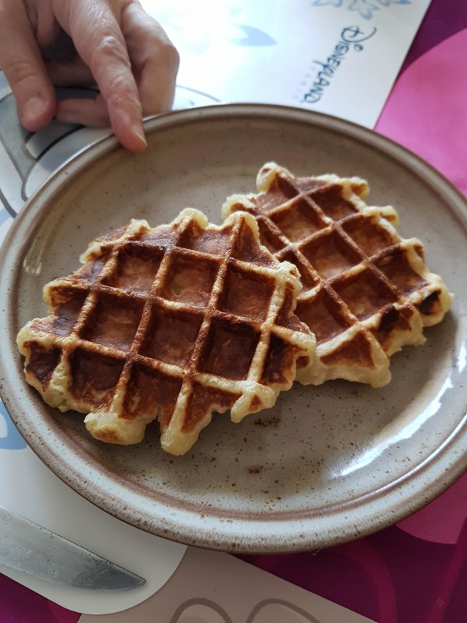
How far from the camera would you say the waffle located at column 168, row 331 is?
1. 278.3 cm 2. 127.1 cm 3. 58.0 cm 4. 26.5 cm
4.
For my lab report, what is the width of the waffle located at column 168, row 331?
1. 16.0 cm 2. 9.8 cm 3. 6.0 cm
2.
